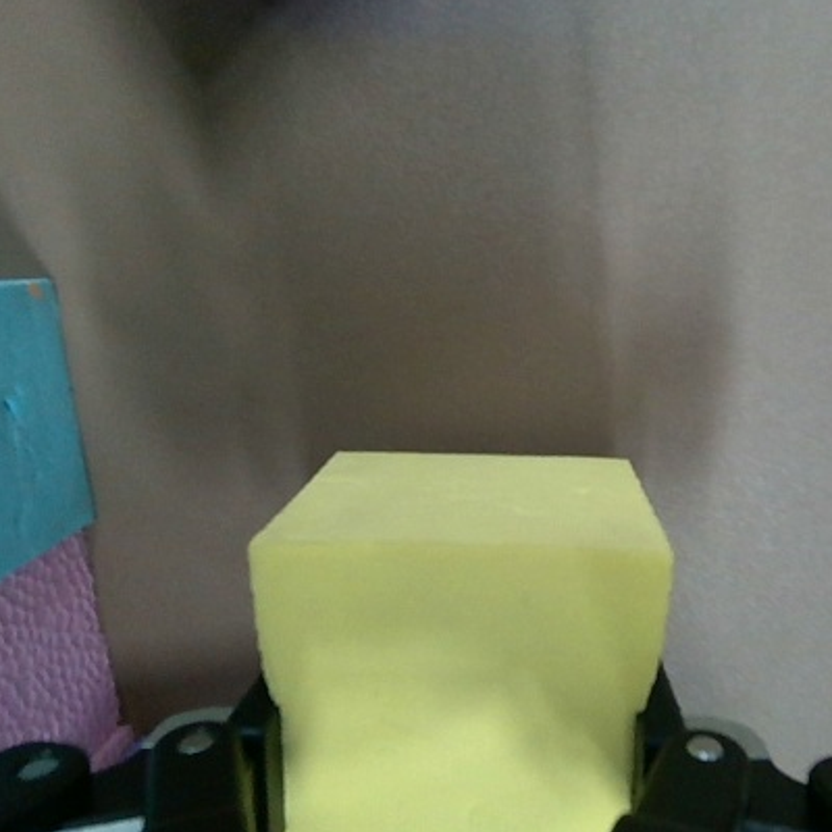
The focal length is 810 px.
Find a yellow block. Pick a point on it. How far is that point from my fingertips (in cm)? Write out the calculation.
Where the fingertips would meet: pixel (471, 696), depth ≈ 16.4 cm
Yellow block: pixel (462, 610), depth ≈ 12.0 cm
Ahead = object depth − fingertip depth = 12.0 − 16.4 = -4.4 cm
Right of the fingertips ≈ 0.1 cm
Down from the fingertips ≈ -3.0 cm
Distance = √(ahead² + right² + down²) = √((-4.4)² + 0.1² + (-3.0)²) = 5.3 cm
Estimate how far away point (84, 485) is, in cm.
19.9
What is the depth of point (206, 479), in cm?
19.9
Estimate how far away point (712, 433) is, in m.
0.186
